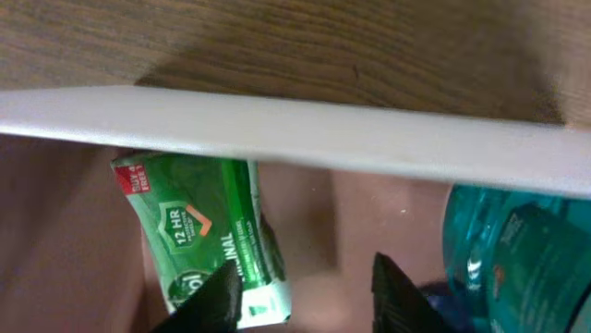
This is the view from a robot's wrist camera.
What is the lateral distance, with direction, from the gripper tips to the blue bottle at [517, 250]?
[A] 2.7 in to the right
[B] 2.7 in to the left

[A] 2.7 in to the right

